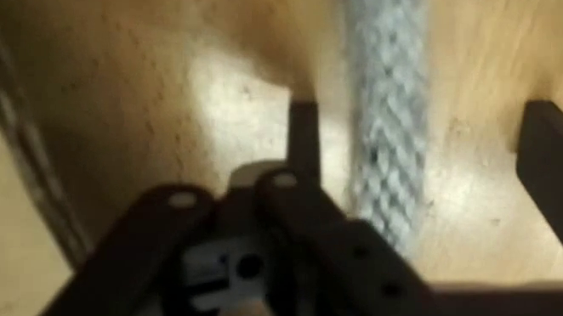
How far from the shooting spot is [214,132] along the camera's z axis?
0.532 ft

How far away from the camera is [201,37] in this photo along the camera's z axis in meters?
0.15

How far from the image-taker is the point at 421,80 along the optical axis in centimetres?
15.1

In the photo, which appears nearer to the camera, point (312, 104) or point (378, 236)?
point (378, 236)

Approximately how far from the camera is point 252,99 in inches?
6.14

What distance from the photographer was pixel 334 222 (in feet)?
0.34

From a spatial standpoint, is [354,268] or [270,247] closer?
[354,268]

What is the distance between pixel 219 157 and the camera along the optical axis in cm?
16.7

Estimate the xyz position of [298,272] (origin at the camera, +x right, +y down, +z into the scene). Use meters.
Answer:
(0.003, 0.018, 0.102)

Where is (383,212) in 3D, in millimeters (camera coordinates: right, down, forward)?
(28, 15, 173)

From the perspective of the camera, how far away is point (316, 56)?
0.15 metres

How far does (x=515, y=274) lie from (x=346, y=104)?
84mm

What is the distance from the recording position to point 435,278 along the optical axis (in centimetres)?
19.3

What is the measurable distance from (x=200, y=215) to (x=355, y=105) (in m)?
0.06

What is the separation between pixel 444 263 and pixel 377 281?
0.11m

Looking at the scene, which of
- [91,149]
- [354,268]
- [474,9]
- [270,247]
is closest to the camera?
[354,268]

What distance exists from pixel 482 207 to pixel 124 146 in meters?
0.10

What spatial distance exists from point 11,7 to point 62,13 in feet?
0.04

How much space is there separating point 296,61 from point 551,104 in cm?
6.6

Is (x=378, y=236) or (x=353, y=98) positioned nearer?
(x=378, y=236)

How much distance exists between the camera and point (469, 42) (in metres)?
0.14

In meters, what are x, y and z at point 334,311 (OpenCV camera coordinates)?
(0.008, 0.021, 0.088)

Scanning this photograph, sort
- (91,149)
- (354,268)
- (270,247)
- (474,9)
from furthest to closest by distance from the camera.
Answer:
1. (91,149)
2. (474,9)
3. (270,247)
4. (354,268)
